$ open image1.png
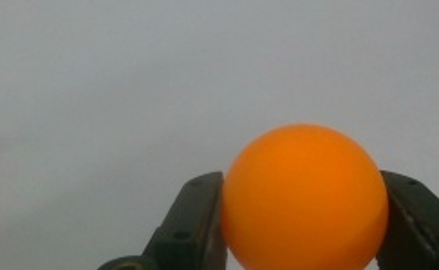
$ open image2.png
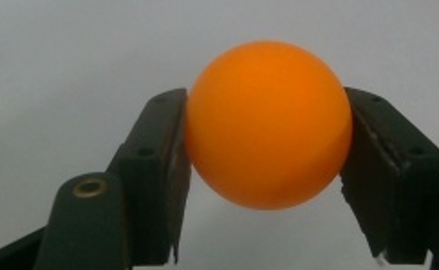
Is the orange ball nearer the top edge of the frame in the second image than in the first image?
yes

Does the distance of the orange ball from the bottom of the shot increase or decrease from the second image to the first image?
decrease

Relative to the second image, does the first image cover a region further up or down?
up

